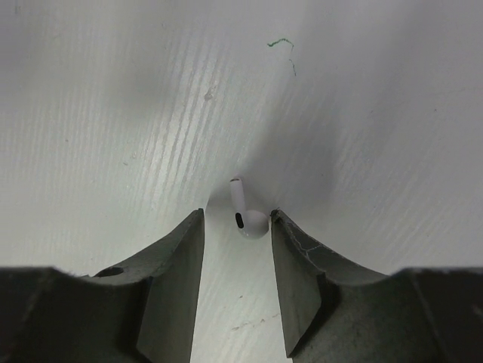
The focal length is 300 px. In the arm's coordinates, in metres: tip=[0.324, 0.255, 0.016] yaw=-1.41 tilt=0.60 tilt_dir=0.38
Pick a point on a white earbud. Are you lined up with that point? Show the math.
White earbud: pixel (248, 215)
Where the gripper would land if lowered vertically: (238, 214)
Gap right in the picture ≈ 0.005 m
Gap up in the picture ≈ -0.001 m
Picture right, in the arm's axes = (cos(yaw), sin(yaw)) = (cos(-1.41), sin(-1.41)) = (0.160, -0.987)
Picture up, in the arm's axes = (-sin(yaw), cos(yaw)) = (0.987, 0.160)
Move = gap right · picture right + gap up · picture up = 0.005 · (0.160, -0.987) + (-0.001) · (0.987, 0.160) = (0.000, -0.005) m
New position = tip + move = (0.324, 0.255) + (0.000, -0.005) = (0.324, 0.250) m
Length of the move = √(0.000² + (-0.005)²) = 0.005 m
Lined up (within 0.02 m)? 0.005 < 0.02, so yes
